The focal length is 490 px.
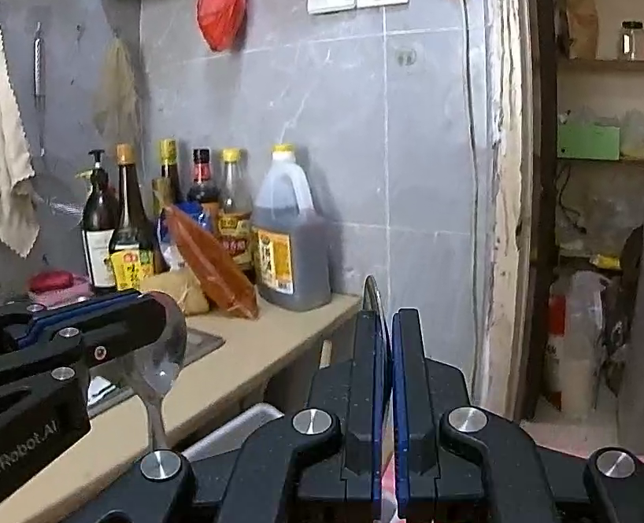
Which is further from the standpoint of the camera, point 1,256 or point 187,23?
point 187,23

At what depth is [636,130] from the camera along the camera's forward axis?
1.510 metres

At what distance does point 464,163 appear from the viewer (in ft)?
2.133

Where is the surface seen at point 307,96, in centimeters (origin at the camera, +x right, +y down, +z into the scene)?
(-2.7, -26.4, 74.8)

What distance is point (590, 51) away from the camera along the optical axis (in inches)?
60.29

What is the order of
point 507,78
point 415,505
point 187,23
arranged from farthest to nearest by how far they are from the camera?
point 187,23, point 507,78, point 415,505

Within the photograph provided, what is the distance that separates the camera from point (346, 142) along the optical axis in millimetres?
734

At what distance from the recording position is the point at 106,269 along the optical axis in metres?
0.799

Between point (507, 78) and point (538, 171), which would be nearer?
point (507, 78)

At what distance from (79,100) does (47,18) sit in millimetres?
179

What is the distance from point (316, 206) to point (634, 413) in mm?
1108

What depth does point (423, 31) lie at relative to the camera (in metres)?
0.624

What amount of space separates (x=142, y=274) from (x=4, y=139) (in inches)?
12.80

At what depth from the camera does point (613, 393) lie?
1455 mm

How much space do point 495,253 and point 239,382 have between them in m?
0.398

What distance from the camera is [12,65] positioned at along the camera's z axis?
2.265 ft

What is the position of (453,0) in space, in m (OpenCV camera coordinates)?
(0.179, -0.364, 0.589)

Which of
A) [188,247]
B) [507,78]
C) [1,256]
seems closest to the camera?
[507,78]

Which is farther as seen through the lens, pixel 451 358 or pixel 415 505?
pixel 451 358

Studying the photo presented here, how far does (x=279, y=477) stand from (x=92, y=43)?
1000 mm

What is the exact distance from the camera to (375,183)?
0.728 m

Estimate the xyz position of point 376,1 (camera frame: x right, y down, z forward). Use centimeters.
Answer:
(7.5, -38.3, 63.9)

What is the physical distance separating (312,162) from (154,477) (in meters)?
0.732
